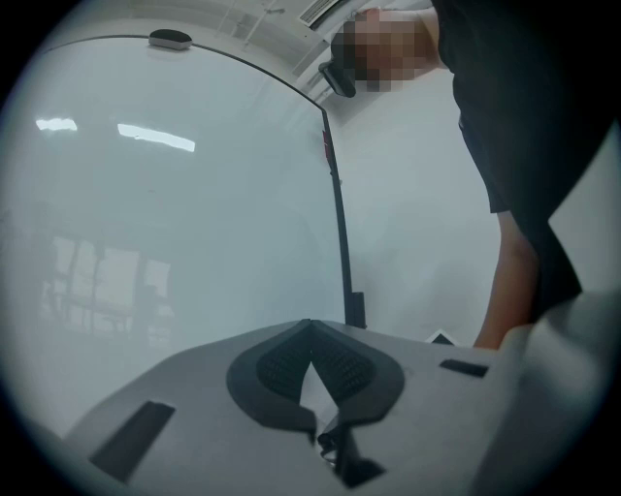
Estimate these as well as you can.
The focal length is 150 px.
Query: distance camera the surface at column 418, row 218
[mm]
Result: 613
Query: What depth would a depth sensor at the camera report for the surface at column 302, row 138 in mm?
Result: 272
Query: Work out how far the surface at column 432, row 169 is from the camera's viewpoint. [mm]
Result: 568
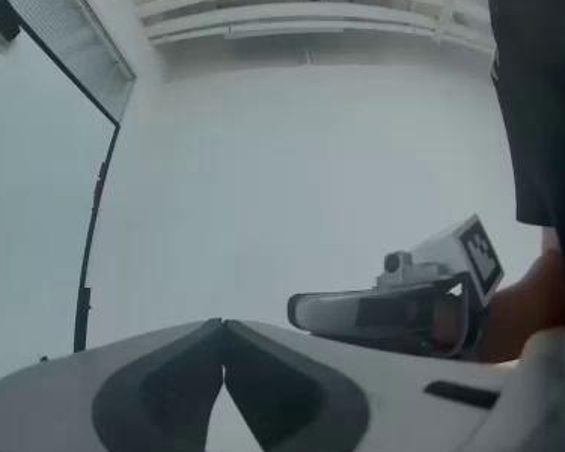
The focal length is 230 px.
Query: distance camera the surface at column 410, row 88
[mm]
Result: 1465
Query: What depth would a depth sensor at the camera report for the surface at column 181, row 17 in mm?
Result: 1053
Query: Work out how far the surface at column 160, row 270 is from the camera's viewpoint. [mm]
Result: 1060
